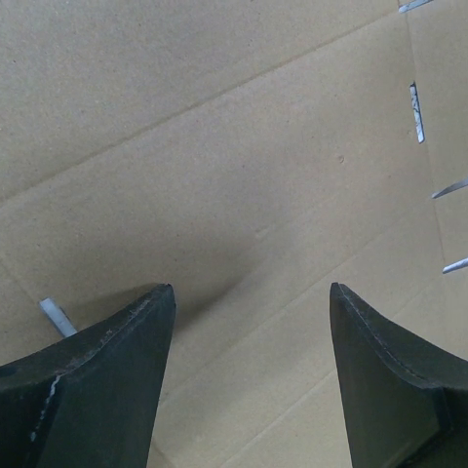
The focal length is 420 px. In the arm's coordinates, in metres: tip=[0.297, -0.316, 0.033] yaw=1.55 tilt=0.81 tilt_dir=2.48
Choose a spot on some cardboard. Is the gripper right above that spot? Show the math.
Cardboard: pixel (178, 146)
Where the gripper would land: (222, 275)
Offset right in the picture ≈ -0.016 m
Offset up in the picture ≈ 0.050 m
Picture right, in the arm's axes = (cos(yaw), sin(yaw)) = (cos(1.55), sin(1.55)) = (0.021, 1.000)
Picture up, in the arm's axes = (-sin(yaw), cos(yaw)) = (-1.000, 0.021)
Move = offset right * picture right + offset up * picture up = -0.016 * (0.021, 1.000) + 0.050 * (-1.000, 0.021) = (-0.050, -0.015) m
Target = tip + move = (0.297, -0.316) + (-0.050, -0.015) = (0.247, -0.331) m
Distance to move = sqrt((-0.050)^2 + (-0.015)^2) = 0.052 m
Lined up (within 0.02 m)? 0.052 >= 0.02, so no
